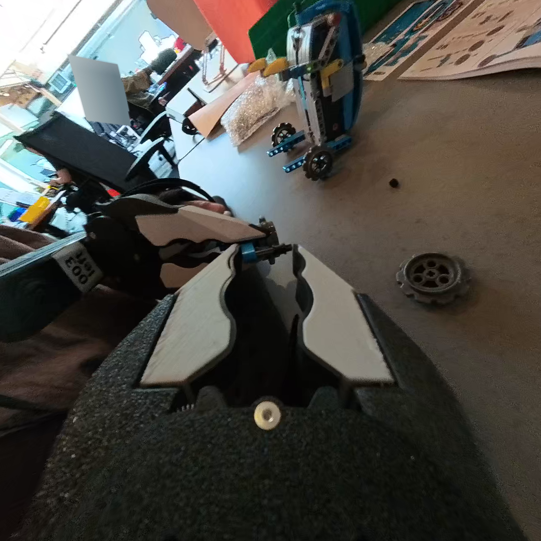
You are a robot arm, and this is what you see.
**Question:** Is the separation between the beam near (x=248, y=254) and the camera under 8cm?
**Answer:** Nope.

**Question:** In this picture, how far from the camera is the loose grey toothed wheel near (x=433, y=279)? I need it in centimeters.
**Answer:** Roughly 14.9cm.

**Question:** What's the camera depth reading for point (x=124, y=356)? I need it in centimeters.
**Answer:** Roughly 6.9cm.

